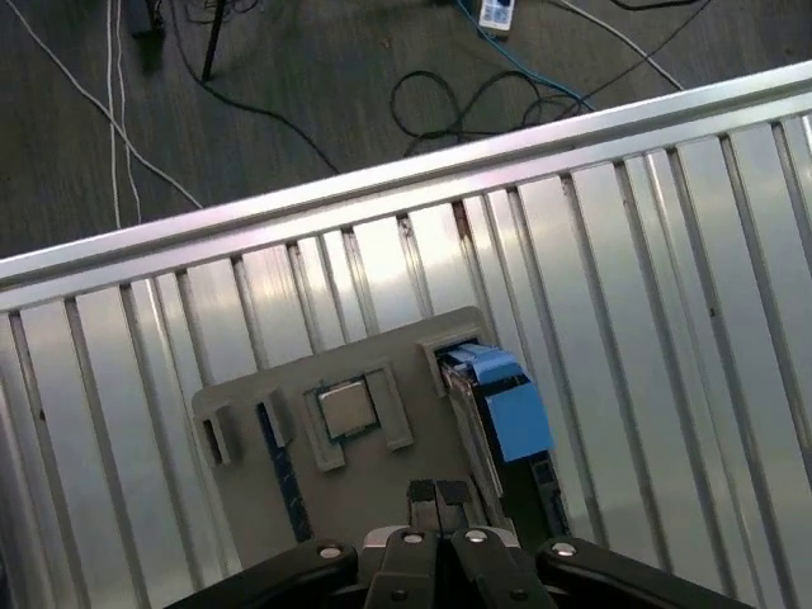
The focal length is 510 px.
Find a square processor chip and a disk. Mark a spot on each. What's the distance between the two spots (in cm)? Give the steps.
Square processor chip: at (345, 409), depth ≈ 33.1 cm
Disk: at (501, 420), depth ≈ 19.2 cm
Difference across the image ≈ 7.9 cm
Depth difference = 33.1 - 19.2 = 13.9 cm
Total distance = √(difference across the image² + depth difference²) = √(7.9² + 13.9²) = 16.0 cm
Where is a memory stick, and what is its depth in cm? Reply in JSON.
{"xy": [289, 487], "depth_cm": 32.6}
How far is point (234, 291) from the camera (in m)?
0.35
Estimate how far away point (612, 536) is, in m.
0.35
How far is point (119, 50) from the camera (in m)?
1.19
